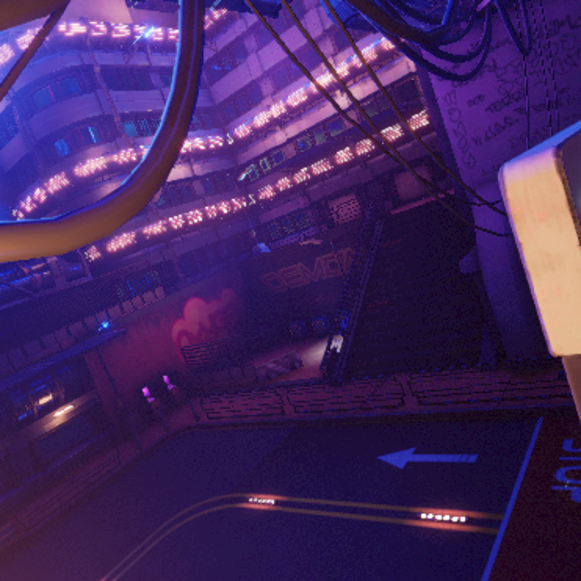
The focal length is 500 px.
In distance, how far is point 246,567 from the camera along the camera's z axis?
1211 cm

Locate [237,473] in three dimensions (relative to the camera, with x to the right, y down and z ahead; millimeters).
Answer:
(-1968, 6591, 17427)

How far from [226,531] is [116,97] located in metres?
26.8

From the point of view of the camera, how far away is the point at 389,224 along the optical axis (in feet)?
93.5

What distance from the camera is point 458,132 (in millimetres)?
17789

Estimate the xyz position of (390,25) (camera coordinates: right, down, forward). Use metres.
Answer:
(0.88, -2.40, 4.87)

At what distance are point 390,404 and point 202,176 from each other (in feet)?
77.4

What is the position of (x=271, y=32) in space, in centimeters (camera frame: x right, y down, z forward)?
(-17, -197, 399)

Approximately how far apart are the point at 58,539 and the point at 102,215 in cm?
1865

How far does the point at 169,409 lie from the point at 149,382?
2.06 metres

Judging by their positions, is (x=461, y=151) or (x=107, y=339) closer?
(x=461, y=151)

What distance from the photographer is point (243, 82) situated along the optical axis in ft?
119

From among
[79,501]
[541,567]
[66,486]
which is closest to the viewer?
[541,567]

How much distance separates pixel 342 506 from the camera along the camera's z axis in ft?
44.0

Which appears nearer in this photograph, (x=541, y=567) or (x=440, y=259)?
(x=541, y=567)

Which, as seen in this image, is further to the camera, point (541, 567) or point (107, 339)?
point (107, 339)

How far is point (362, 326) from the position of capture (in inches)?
954

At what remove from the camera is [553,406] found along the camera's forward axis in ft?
48.0

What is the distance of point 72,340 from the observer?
2476 cm

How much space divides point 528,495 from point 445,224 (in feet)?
53.3

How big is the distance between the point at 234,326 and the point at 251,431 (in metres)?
14.0

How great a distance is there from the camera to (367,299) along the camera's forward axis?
25558mm

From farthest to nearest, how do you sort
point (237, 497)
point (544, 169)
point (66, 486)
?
point (66, 486), point (237, 497), point (544, 169)
